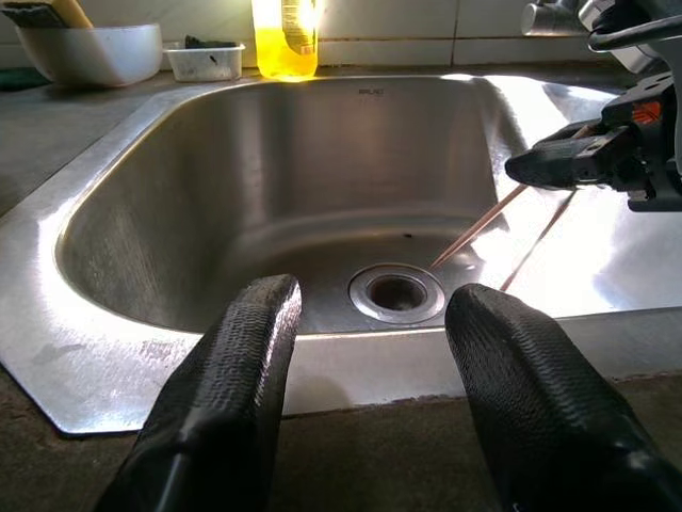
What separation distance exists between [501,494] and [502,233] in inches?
19.57

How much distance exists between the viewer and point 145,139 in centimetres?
29.3

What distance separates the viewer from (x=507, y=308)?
0.085 m

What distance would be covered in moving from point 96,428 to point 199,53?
0.441 meters

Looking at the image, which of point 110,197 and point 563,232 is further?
point 563,232

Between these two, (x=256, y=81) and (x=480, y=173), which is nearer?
(x=256, y=81)

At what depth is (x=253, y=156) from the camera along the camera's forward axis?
47.4 cm

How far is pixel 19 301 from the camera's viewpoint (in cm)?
12.9

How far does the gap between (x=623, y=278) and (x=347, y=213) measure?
312 mm

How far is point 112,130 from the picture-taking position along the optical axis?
302 millimetres

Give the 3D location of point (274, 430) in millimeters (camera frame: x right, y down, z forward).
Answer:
(-13, 33, 83)

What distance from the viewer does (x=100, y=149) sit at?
0.263 m

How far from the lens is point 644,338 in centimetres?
11.2

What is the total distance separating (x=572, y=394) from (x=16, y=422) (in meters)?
0.108

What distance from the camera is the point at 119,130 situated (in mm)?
303

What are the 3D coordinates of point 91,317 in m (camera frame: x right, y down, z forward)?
(-0.072, 0.017, 0.123)

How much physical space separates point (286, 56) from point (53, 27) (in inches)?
8.40

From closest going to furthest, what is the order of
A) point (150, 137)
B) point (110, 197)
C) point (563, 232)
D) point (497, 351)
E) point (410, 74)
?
1. point (497, 351)
2. point (110, 197)
3. point (150, 137)
4. point (563, 232)
5. point (410, 74)

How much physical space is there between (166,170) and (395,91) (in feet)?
0.966

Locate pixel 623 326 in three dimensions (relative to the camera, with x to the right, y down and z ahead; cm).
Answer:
(7.8, 1.9, 11.9)

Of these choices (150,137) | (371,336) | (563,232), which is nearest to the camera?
(371,336)

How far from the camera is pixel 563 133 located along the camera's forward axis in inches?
10.50
